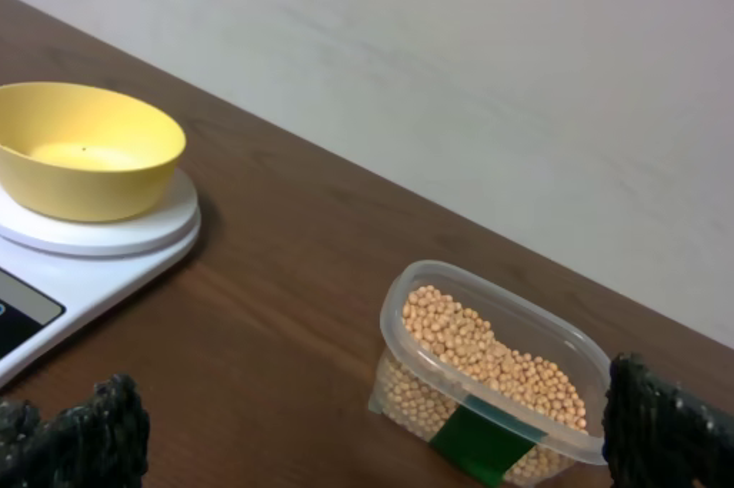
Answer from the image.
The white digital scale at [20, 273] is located 25.9cm from the end effector's fingertips.
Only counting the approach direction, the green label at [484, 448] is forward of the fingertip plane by 12.4cm.
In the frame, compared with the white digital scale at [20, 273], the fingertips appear lower.
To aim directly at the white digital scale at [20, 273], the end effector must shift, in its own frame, down.
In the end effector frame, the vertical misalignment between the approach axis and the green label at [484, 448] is 14.3cm down.
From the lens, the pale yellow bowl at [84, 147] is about 34.1cm away.
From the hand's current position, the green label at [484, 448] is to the right.
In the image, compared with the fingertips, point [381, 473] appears lower.
